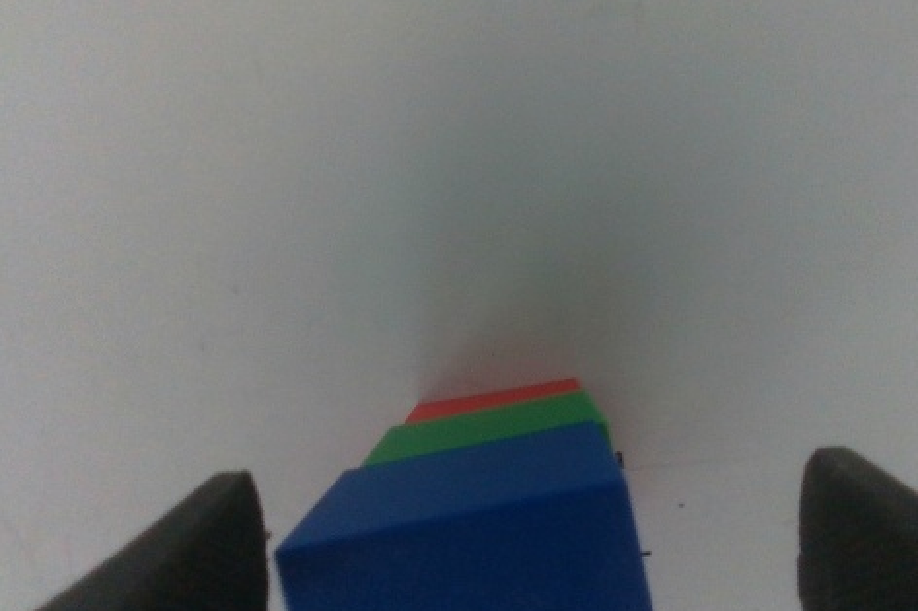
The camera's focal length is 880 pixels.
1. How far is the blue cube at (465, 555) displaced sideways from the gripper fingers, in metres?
It comes to 0.012 m left.
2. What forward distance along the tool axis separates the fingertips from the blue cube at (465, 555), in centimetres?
About 3.4 cm along the axis.
